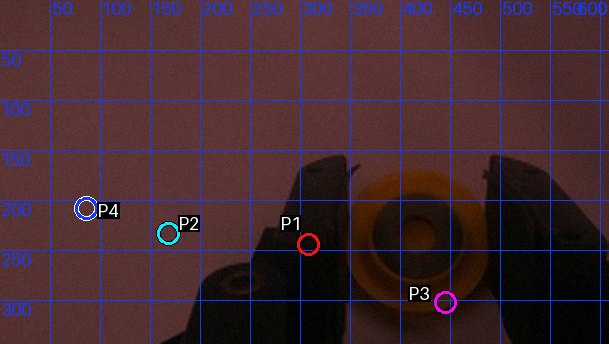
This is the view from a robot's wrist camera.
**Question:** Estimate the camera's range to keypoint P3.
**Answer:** 87 mm.

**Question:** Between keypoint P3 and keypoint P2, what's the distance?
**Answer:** 63 mm.

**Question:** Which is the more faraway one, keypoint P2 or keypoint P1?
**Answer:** Keypoint P2.

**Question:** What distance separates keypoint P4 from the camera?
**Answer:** 125 mm.

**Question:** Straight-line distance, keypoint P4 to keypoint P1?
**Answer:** 73 mm.

